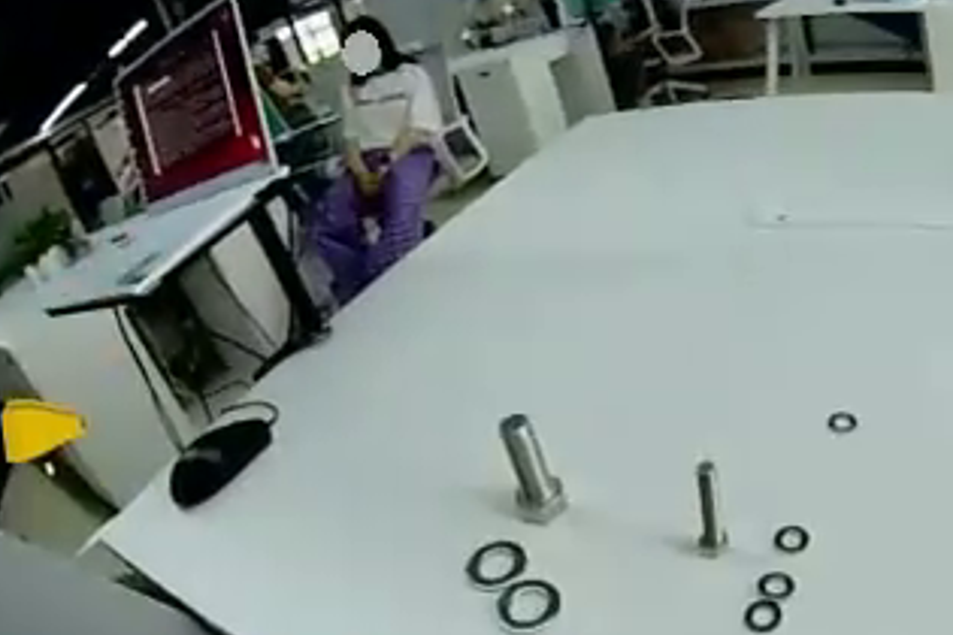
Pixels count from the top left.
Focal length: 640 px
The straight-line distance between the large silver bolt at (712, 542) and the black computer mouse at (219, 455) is 16.5 inches.
